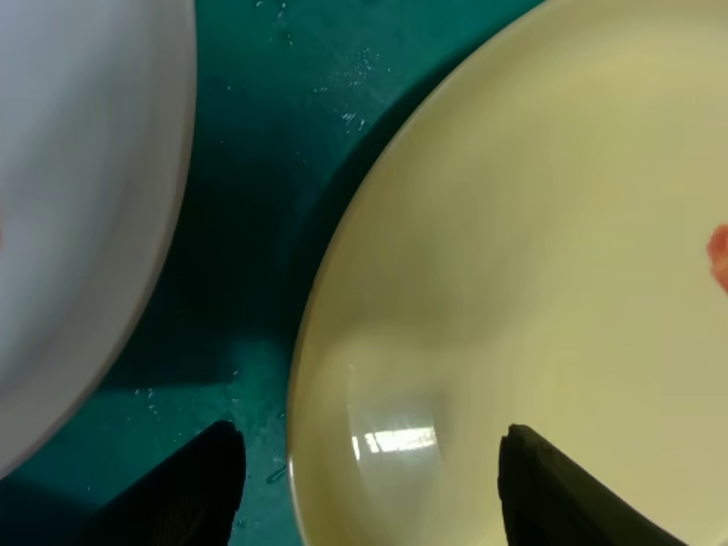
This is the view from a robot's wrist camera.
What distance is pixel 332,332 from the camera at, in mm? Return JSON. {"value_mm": 107}
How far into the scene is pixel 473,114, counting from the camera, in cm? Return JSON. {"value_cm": 10}
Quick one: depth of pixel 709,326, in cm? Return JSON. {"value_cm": 13}
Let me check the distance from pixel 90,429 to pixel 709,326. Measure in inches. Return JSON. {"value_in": 6}
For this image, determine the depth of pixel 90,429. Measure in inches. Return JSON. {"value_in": 4}
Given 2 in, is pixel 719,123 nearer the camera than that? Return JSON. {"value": false}
